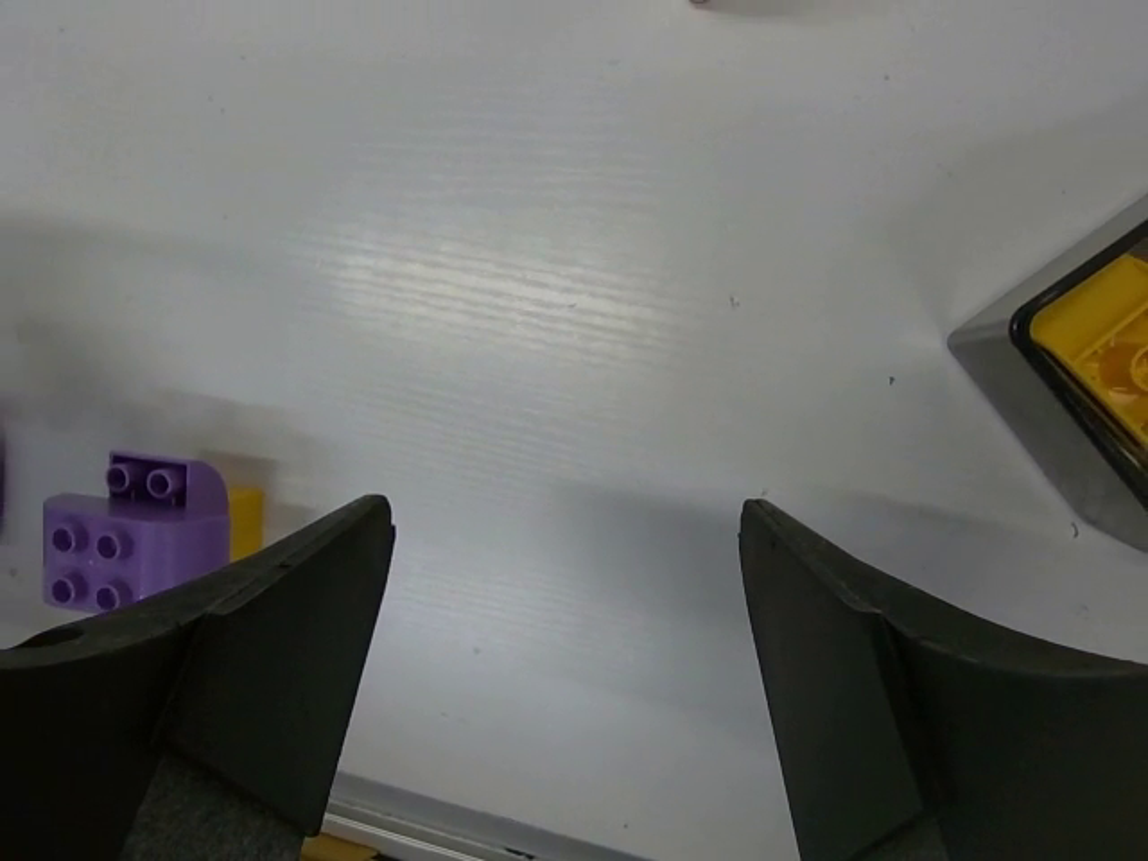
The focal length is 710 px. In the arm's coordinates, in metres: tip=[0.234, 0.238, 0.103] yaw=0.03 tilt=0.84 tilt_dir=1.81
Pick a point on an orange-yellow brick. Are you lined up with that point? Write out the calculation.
Orange-yellow brick: pixel (1098, 350)
Spot straight below the gripper: (635, 468)
Error right in the image ~ 0.128 m
Error up in the image ~ 0.036 m
Image right, in the arm's axes = (cos(yaw), sin(yaw)) = (cos(0.03), sin(0.03)) = (1.000, 0.030)
Image up, in the arm's axes = (-sin(yaw), cos(yaw)) = (-0.030, 1.000)
Move = error right * image right + error up * image up = 0.128 * (1.000, 0.030) + 0.036 * (-0.030, 1.000) = (0.127, 0.040) m
Goal = tip + move = (0.234, 0.238) + (0.127, 0.040) = (0.361, 0.278) m
Distance to move = sqrt(0.127**2 + 0.040**2) = 0.133 m
Lined up (within 0.02 m)? 0.133 >= 0.02, so no
